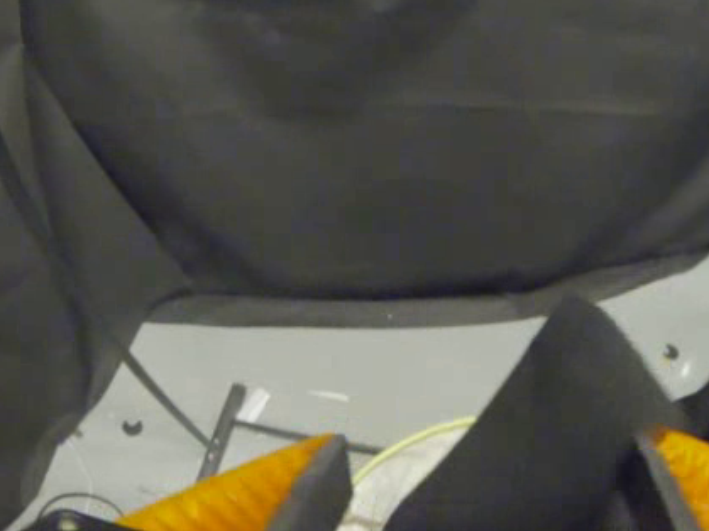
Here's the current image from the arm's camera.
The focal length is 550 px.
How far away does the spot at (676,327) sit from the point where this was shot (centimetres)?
89.5 centimetres

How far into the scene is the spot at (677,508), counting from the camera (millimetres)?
88 millimetres

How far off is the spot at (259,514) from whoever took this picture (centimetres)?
10.7 centimetres

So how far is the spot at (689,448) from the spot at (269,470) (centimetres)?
10.7 centimetres

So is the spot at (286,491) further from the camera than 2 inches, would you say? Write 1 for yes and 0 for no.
1

